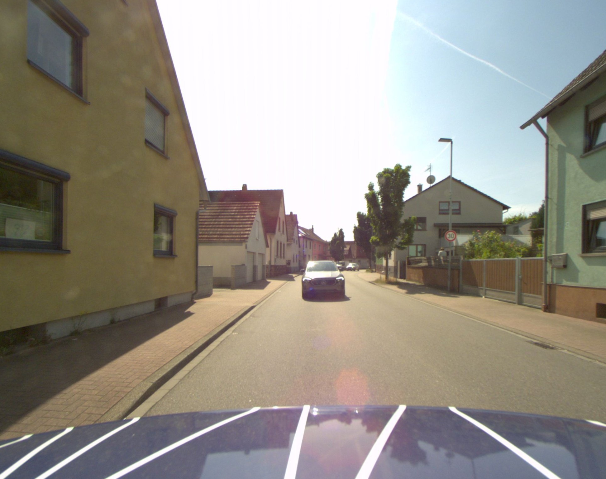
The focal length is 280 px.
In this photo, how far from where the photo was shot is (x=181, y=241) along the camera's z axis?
9.05m

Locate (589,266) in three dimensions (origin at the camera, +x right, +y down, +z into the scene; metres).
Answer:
(7.34, 0.71, 7.13)

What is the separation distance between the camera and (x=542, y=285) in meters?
8.91

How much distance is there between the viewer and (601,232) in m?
7.86

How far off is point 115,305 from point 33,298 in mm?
1760

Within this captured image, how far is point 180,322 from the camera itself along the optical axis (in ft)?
23.4

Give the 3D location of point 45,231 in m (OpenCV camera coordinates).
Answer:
(-4.13, -0.11, 4.65)

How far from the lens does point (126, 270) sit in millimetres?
6490

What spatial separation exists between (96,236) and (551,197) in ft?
38.9

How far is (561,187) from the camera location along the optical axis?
27.2 feet

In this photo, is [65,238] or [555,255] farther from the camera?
[555,255]

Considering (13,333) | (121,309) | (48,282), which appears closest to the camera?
(13,333)

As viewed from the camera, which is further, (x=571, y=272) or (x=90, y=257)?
(x=571, y=272)

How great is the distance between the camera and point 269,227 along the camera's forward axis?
27447 mm

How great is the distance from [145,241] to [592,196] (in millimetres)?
11407

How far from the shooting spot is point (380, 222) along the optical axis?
21486mm

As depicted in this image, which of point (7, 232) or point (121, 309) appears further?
point (121, 309)

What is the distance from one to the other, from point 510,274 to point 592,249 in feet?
11.0

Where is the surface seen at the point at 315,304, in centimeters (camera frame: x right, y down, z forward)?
(51, 261, 1108)

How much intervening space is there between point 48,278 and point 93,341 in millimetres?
1511

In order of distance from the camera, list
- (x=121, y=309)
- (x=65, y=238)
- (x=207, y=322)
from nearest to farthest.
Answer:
(x=65, y=238), (x=121, y=309), (x=207, y=322)

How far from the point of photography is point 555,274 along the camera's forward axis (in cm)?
825

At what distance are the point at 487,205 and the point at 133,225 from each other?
99.3 ft
